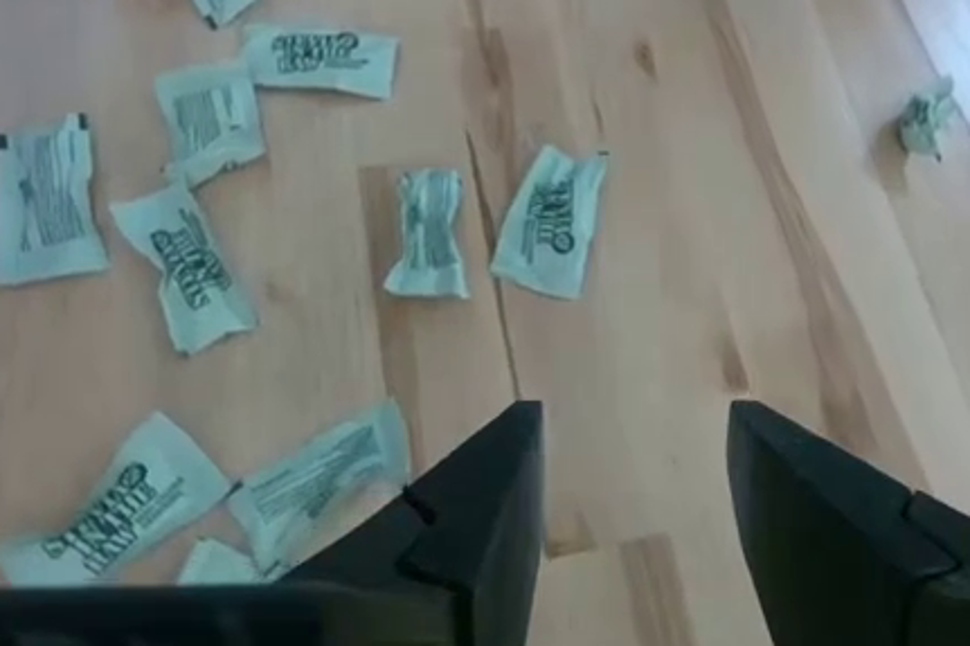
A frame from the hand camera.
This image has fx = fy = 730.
Am I to the right of the stray packet at x=300, y=57, meaning I should slide left? Return a boolean.
Answer: True
What is the projected distance from the fingertips to the stray packet at x=300, y=57 along the approach direction, in centimetres? Digits only.
Answer: 21.0
Could you work out how far sideways the hand must move to line up with the pale green packet at x=50, y=248, in centimetres?
Answer: 19.3 to the left
I need the approach-axis distance from the fingertips to the pale green packet at x=50, y=248. Give it in centimetres. Digits only.
Answer: 14.3
In the gripper's own coordinates, how far up or down is the stray packet at x=300, y=57 from its approach axis, in centimetres?
Answer: 5.0 up
